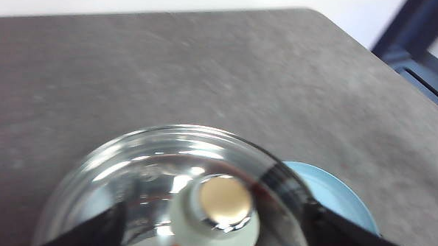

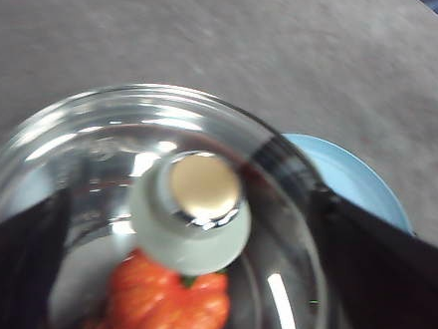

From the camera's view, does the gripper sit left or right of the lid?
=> Right.
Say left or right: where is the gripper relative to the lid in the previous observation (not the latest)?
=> Right.
